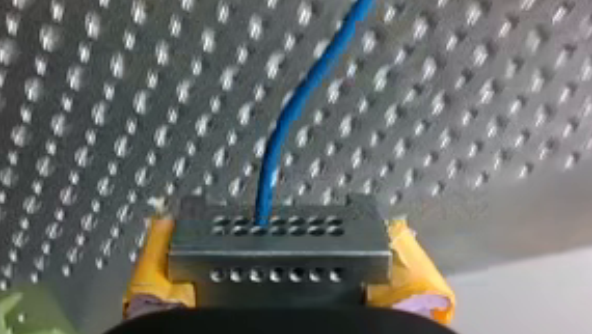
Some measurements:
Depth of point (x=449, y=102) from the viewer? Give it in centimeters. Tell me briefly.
I'd estimate 26.9 cm.
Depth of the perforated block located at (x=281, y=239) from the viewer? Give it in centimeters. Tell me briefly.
I'd estimate 11.6 cm.
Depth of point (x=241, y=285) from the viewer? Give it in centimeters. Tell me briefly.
I'd estimate 11.5 cm.
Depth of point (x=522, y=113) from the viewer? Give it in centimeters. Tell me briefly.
I'd estimate 27.3 cm.
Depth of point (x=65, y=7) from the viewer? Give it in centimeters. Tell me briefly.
I'd estimate 23.7 cm.
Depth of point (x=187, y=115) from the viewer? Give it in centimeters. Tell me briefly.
I'd estimate 27.0 cm.
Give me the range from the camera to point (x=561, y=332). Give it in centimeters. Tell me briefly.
I'd say 38.6 cm.
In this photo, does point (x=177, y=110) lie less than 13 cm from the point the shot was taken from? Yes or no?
No.
